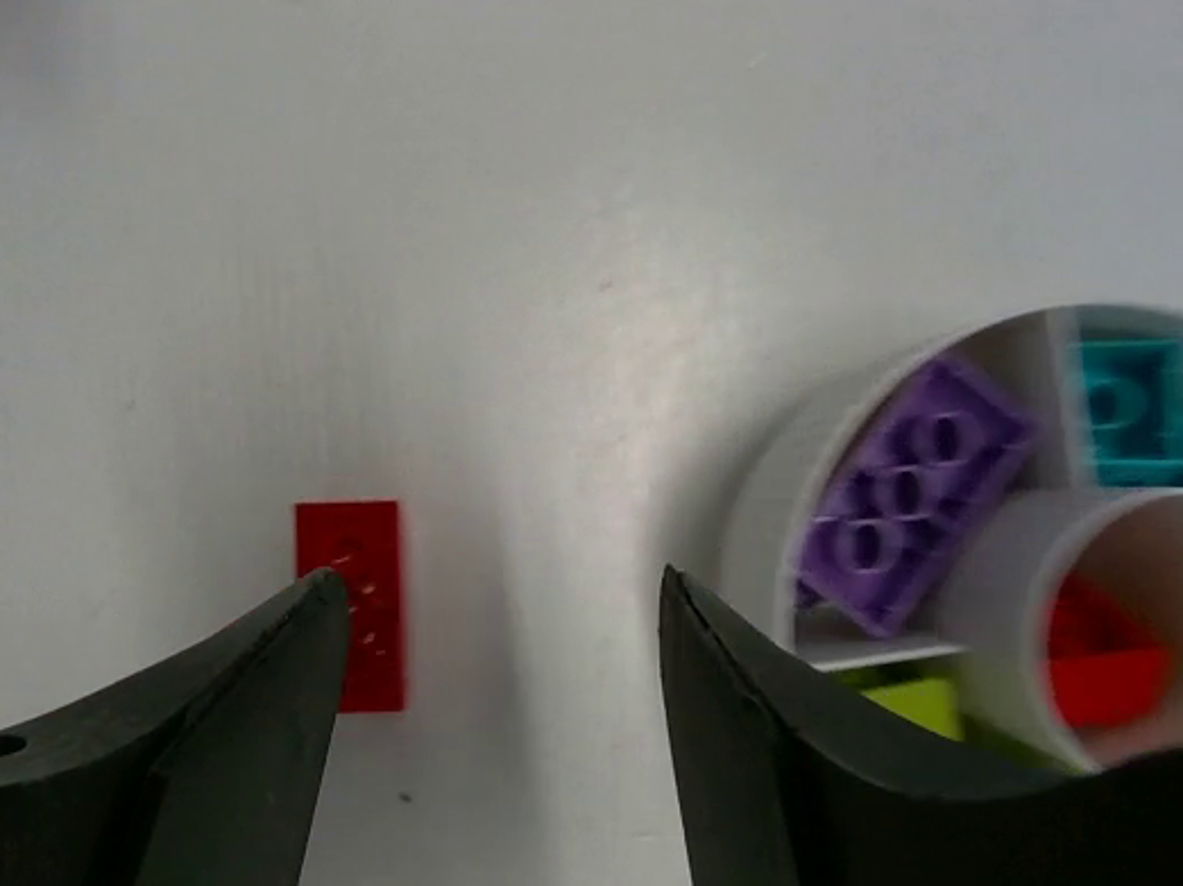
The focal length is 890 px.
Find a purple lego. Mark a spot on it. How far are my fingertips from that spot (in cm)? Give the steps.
Where the fingertips would meet: pixel (502, 590), depth ≈ 14.9 cm
Purple lego: pixel (918, 490), depth ≈ 21.2 cm
Forward = object depth - fingertip depth = 21.2 - 14.9 = 6.3 cm
Right of the fingertips ≈ 9.7 cm
Down from the fingertips ≈ -1.7 cm
Distance = √(forward² + right² + down²) = √(6.3² + 9.7² + (-1.7)²) = 11.7 cm
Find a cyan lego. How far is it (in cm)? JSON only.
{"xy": [1141, 411], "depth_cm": 21.5}
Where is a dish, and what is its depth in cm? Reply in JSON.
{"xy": [767, 504], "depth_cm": 22.3}
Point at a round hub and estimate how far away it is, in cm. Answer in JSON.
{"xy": [1175, 533], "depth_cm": 18.9}
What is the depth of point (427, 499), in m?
0.289
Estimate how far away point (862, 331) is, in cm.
29.2
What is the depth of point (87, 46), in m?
0.286
